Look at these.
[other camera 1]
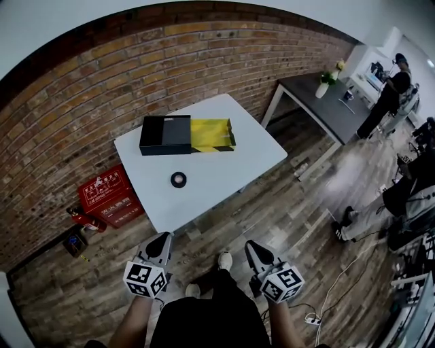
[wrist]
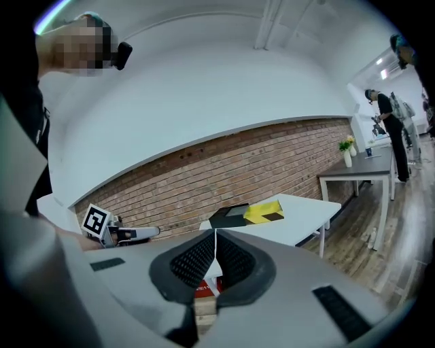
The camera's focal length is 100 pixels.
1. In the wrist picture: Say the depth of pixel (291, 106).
About 82.4 centimeters
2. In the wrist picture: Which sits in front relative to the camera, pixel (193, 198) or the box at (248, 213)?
The box at (248, 213)
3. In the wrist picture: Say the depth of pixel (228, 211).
About 73.6 centimeters
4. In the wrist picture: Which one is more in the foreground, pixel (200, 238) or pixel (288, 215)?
Pixel (200, 238)
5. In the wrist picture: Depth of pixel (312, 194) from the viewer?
About 90.7 centimeters
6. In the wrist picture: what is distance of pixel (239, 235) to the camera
About 8.9 centimeters
